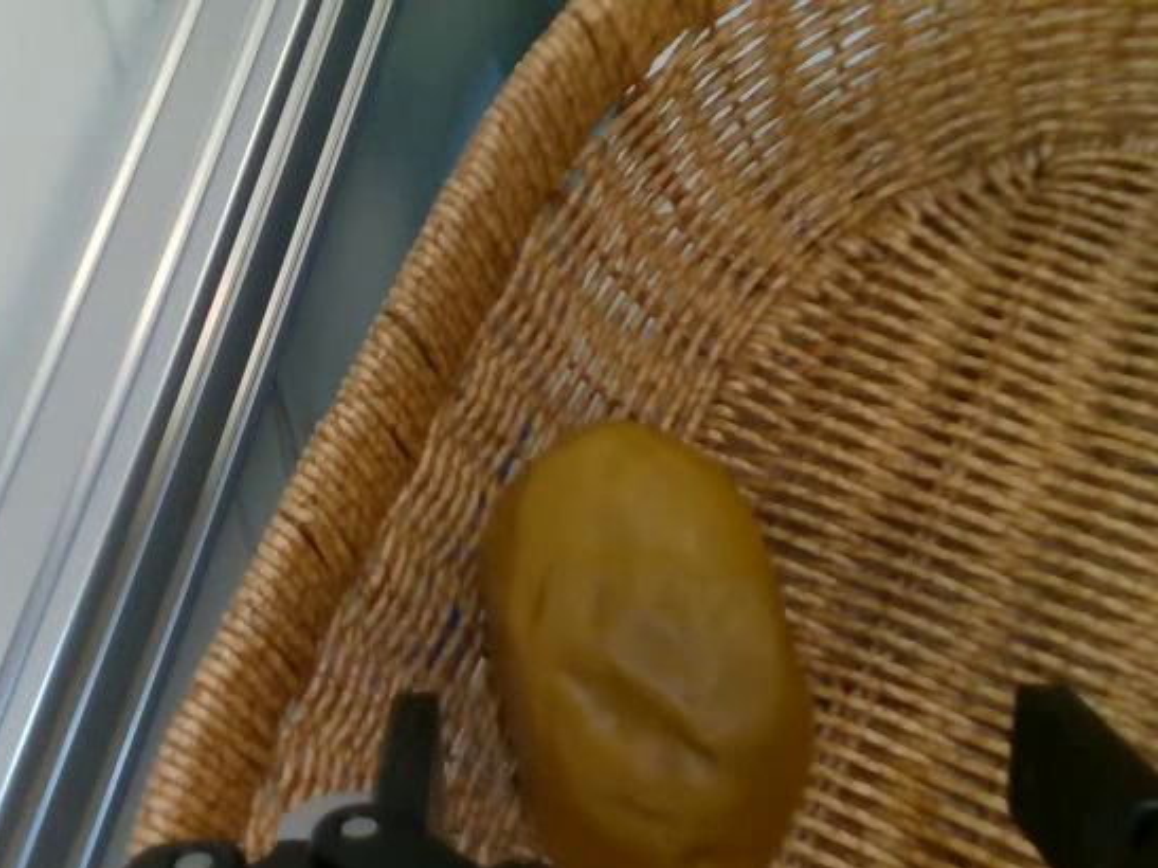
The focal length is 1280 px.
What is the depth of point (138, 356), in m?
0.40
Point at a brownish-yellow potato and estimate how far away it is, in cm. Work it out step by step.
Location: (650, 667)
Opposite edges: (499, 715), (785, 631)
Size in pixels = sqrt((785 - 499)**2 + (715 - 631)**2) = 298 px
Physical size ~ 5.5 cm
Depth = focal length * physical size / size in pixels = 1280 * 5.5 / 298 = 23.6 cm
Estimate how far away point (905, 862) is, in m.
0.24
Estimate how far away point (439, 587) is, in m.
0.26
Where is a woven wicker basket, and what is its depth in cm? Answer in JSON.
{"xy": [905, 318], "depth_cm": 28.2}
